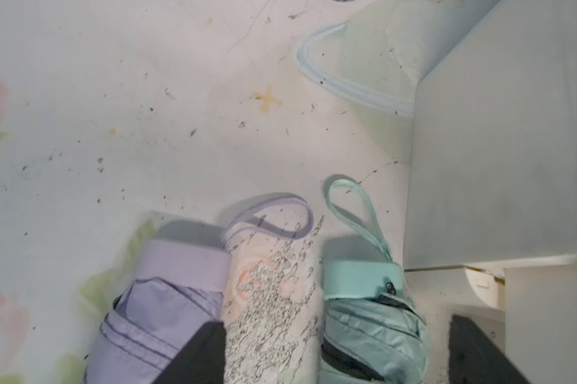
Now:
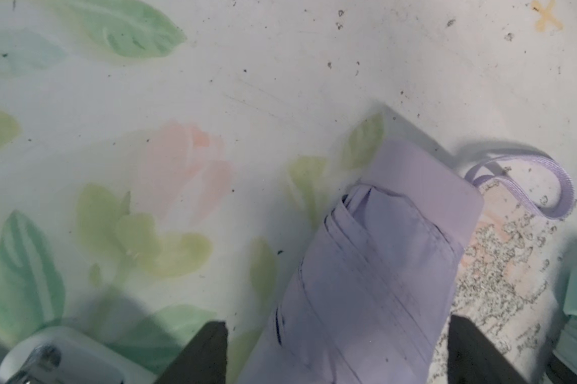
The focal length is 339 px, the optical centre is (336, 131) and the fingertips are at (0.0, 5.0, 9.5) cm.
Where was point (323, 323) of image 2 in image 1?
out of view
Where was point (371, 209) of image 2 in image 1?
[131, 299]
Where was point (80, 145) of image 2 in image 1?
out of view
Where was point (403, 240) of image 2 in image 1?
[155, 309]
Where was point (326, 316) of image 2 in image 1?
out of view
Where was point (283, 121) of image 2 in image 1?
[67, 257]
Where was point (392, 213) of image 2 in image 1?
[148, 292]
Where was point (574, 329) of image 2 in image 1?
[329, 309]
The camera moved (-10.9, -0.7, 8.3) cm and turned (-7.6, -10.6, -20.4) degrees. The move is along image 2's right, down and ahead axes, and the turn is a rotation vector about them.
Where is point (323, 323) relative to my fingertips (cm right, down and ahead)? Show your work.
Match in image 1: out of view, so can't triangulate
Estimated depth ≈ 11.9 cm
Right of the camera ≈ -0.4 cm
Down from the camera ≈ 6.3 cm
Offset = (right, down, depth) − fingertips = (-0.4, 6.3, 11.9) − (0.0, 5.0, 9.5) = (-0.4, 1.3, 2.4) cm
If I closed now, would that point be between the fingertips? no
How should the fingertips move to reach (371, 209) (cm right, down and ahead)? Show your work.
Match in image 1: (131, 299)
Lens distortion: small
Corrected for the turn = (131, 299) rotated by (7.6, 10.6, 20.4) degrees = (183, 175)
Shift in x = 183 − 371 = -188 px
Pixels from centre = 183 − 336 = -153 px
Depth = (focal length × move right − pixels from centre × move ahead) ÷ shift = (339 × (-10.9) − (-153) × 8.3) ÷ (-188) = (-3695.1 − (-1269.9)) ÷ (-188) = -2425.2 ÷ (-188) = 12.9 cm
Right of the camera ≈ 1.3 cm
Down from the camera ≈ 2.8 cm
Offset = (right, down, depth) − fingertips = (1.3, 2.8, 12.9) − (0.0, 5.0, 9.5) = (1.3, -2.2, 3.4) cm
If I closed now, would that point be between the fingertips? no
